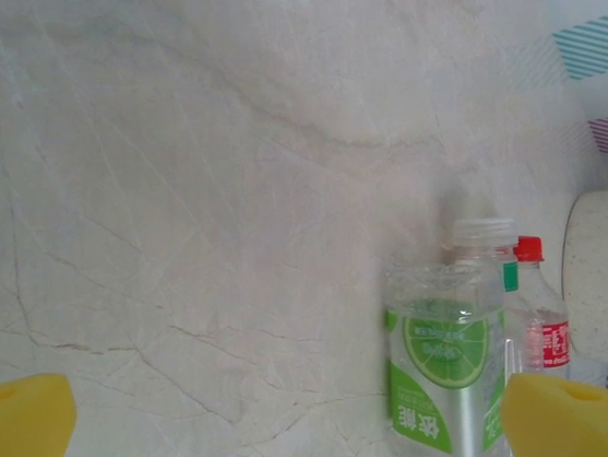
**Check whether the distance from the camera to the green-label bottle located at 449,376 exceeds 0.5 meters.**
No.

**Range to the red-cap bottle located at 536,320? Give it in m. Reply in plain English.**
The red-cap bottle located at 536,320 sits about 0.309 meters away.

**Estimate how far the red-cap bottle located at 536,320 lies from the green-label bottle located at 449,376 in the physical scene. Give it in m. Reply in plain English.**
0.122 meters

